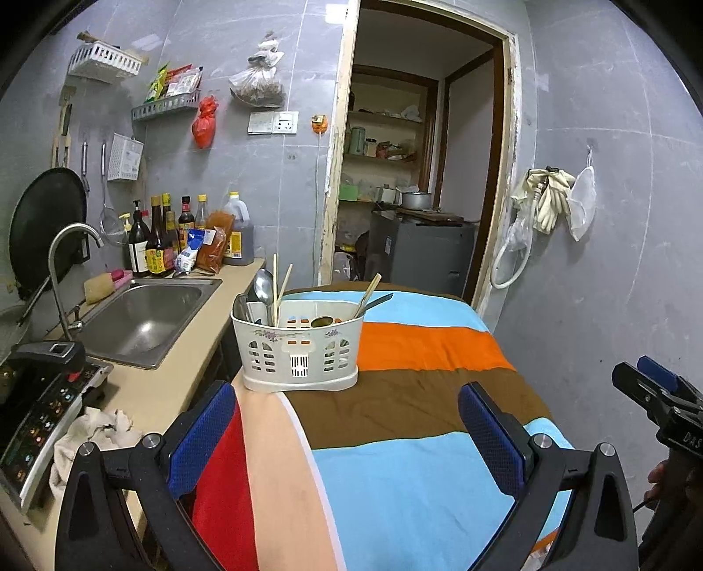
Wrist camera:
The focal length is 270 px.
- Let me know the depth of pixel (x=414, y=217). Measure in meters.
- Roughly 1.505 m.
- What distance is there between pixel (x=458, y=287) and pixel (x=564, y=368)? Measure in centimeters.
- Looks like 88.9 cm.
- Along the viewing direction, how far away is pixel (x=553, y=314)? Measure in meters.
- I'd say 0.802 m.
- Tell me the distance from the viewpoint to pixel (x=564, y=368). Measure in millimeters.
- Its depth is about 721 mm.
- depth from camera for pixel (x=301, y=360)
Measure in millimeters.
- Close to 370 mm.
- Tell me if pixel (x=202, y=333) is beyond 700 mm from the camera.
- No
